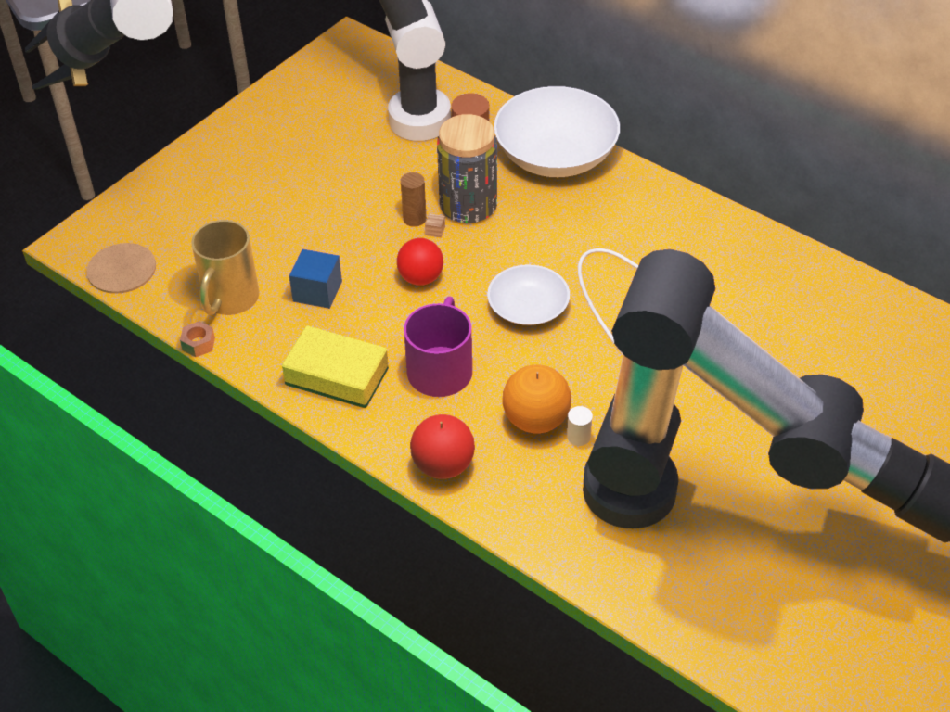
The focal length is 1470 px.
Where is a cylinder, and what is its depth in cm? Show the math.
Position in the image: (579, 425)
Edge pixels: (578, 445), (580, 406)
Size in pixels = √((580 − 578)² + (445 − 406)²) = 39 px
True size ≈ 4.8 cm
Distance = focal length × true size ÷ size in pixels = 1470 × 4.8 ÷ 39 = 180.9 cm
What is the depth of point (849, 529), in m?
1.674
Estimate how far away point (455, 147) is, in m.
1.919
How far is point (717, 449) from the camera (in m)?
1.754
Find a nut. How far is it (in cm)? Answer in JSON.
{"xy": [196, 333], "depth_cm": 187.8}
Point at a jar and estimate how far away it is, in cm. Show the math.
Position in the image: (467, 168)
Edge pixels: (467, 114), (467, 222)
Size in pixels = 222 − 114 = 108 px
True size ≈ 14.8 cm
Distance = focal length × true size ÷ size in pixels = 1470 × 14.8 ÷ 108 = 201.4 cm
